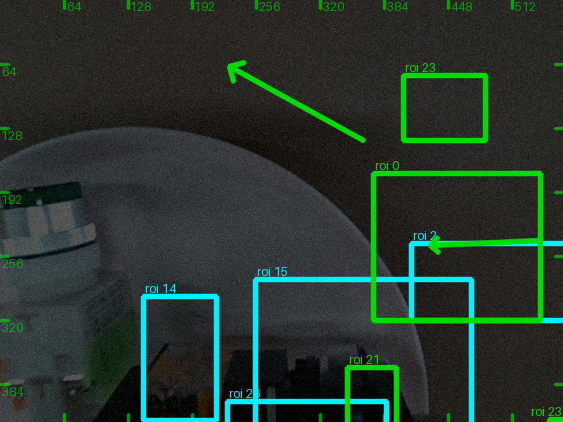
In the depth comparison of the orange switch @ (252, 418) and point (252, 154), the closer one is the orange switch @ (252, 418).
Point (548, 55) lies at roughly 15.4 cm from the camera.
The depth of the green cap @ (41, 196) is 14.6 cm.
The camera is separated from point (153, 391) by 13.5 cm.
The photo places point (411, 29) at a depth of 15.6 cm.
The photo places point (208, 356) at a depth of 15.2 cm.
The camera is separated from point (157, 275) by 17.3 cm.
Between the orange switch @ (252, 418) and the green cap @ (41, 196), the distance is 9.0 cm.
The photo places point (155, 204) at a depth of 16.8 cm.
